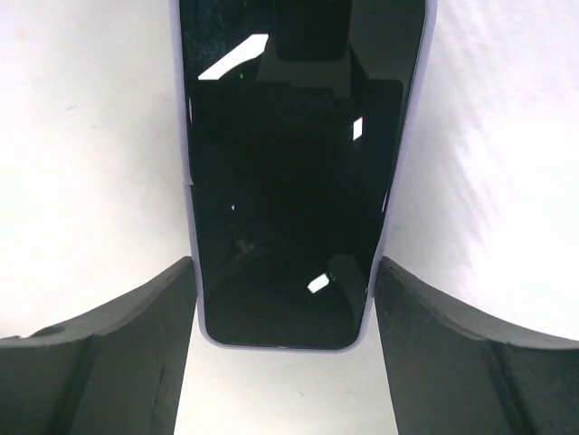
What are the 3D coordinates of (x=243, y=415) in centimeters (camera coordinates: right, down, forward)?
(-3.1, 12.6, 22.9)

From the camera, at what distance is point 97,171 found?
0.16 m

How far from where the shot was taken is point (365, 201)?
12.0cm

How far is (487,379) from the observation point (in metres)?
0.06

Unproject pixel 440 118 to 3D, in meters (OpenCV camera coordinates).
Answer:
(0.050, -0.035, 0.118)

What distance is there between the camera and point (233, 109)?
10.8 centimetres

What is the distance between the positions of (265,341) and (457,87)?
121 mm

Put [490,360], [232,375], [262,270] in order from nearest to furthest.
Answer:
[490,360] < [262,270] < [232,375]

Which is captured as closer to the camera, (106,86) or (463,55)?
(463,55)

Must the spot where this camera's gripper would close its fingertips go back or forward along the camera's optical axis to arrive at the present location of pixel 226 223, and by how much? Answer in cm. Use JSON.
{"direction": "back", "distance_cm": 2.3}

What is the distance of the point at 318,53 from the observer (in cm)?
9.9

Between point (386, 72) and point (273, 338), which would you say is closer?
point (386, 72)

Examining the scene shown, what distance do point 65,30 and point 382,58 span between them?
11.9 cm

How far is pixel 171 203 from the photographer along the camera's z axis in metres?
0.16

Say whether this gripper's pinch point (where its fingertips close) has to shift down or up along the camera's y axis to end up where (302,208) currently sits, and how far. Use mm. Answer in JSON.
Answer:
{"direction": "up", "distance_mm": 22}

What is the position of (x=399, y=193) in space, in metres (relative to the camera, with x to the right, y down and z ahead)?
(0.041, -0.011, 0.134)

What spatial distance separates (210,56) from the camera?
102 millimetres

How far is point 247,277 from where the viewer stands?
136 mm

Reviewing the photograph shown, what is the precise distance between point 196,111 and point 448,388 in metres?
0.10

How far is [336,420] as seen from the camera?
0.21 m

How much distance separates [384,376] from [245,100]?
0.15m

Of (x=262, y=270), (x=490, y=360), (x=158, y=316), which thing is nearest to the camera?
(x=490, y=360)

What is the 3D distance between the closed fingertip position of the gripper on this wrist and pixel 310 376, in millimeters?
83

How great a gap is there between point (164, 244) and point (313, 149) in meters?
0.10

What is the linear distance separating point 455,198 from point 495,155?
19 mm

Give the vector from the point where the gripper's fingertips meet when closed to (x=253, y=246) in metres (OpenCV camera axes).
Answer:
(-0.012, -0.009, -0.020)

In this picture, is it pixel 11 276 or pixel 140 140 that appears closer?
pixel 140 140
